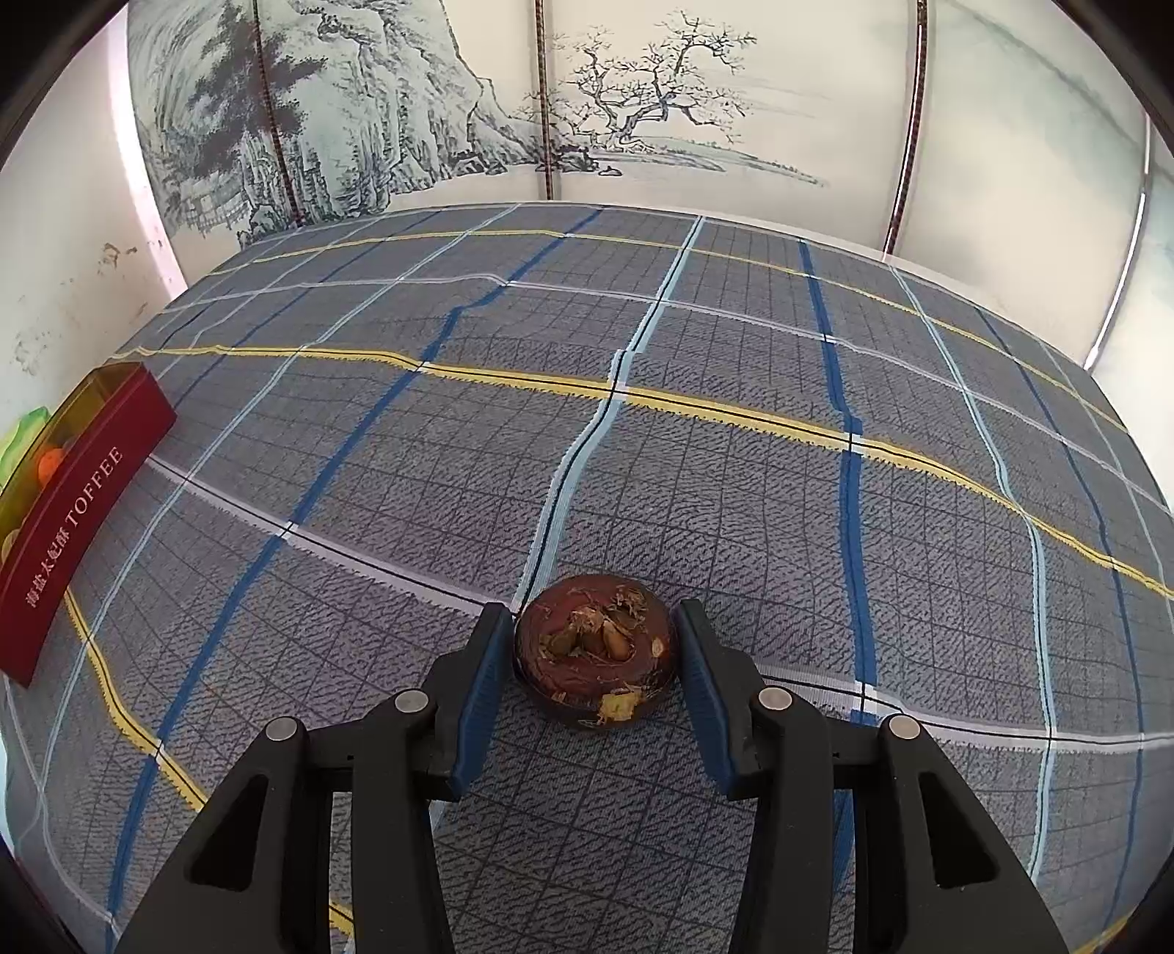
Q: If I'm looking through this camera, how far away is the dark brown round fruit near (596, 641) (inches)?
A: around 4.1 inches
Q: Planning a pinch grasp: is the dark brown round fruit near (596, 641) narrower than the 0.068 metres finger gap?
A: yep
